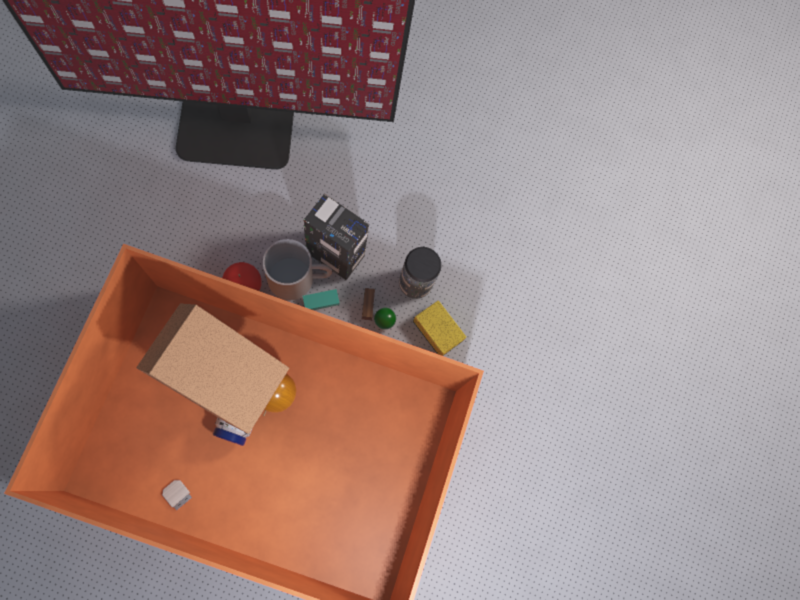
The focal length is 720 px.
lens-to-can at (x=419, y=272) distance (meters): 1.27
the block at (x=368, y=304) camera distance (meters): 1.35
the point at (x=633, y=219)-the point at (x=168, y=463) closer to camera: point at (x=168, y=463)
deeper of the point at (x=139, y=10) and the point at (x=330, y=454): point at (x=330, y=454)
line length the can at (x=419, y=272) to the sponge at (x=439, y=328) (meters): 0.13
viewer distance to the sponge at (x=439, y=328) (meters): 1.34
